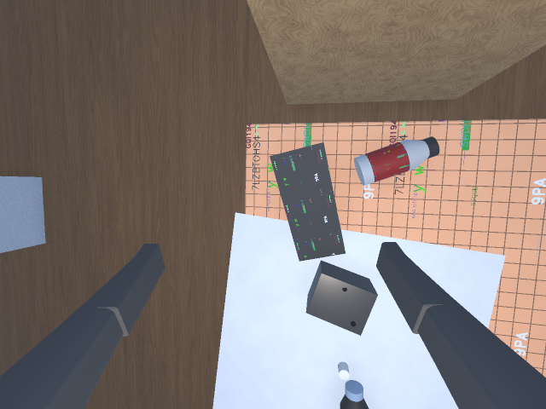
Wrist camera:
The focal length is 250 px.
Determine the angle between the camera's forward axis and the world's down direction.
11°

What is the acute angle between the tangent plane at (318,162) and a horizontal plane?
19°

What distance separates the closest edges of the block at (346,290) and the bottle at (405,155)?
14.6 cm

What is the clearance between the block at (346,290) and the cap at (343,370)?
9.3 cm

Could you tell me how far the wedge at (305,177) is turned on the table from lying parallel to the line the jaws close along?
77°

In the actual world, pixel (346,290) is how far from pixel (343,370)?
16.7 cm

